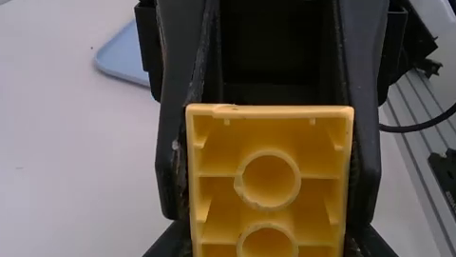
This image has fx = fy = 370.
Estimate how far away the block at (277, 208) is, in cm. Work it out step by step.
Actual size ≈ 3.1 cm
Endpoints: (190, 208), (346, 208)
Size in the image = 346 − 190 = 156 px
Distance from the camera = focal length × actual size / size in the image = 370 × 3.1 / 156 = 7.4 cm
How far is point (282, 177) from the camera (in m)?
0.076
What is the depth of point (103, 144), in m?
0.403
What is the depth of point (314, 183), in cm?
7.7
